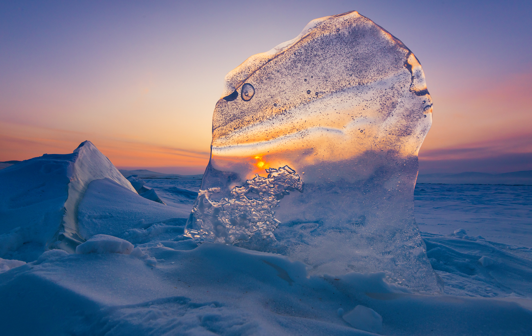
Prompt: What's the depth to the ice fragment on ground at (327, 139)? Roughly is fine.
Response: 82 centimetres

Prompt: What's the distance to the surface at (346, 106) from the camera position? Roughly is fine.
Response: 80 centimetres

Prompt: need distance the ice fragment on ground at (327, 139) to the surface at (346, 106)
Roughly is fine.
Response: 10 centimetres

